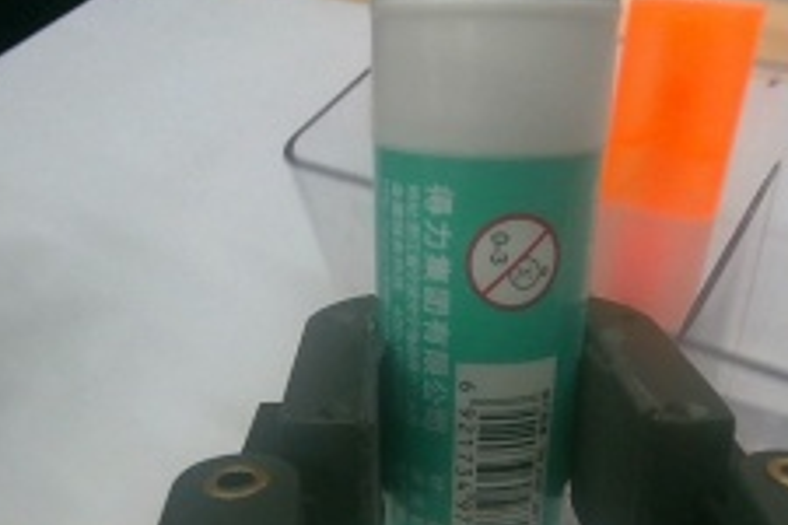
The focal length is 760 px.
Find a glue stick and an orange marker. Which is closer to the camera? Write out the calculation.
Glue stick: pixel (495, 15), depth ≈ 7.6 cm
Orange marker: pixel (691, 40), depth ≈ 14.1 cm
Depths: 7.6 < 14.1
Closer: glue stick
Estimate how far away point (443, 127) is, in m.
0.081
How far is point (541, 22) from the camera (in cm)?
7.6
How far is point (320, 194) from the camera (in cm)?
15.4
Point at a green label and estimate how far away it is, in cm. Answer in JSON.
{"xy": [485, 218], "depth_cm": 8.3}
